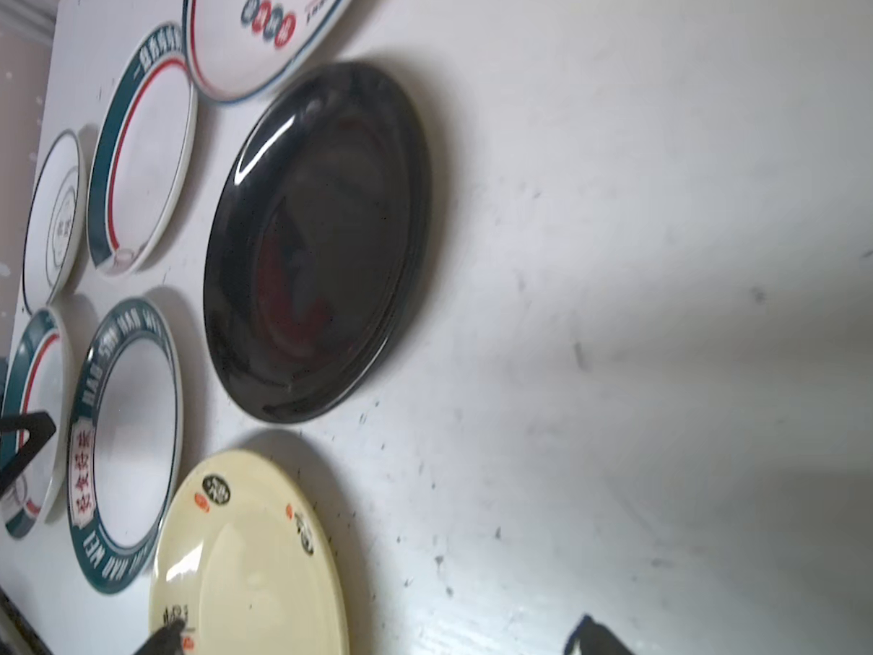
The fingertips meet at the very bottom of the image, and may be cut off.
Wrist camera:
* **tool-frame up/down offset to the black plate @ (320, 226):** 1.6in up
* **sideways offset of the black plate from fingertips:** 1.0in to the left
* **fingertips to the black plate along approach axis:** 6.7in
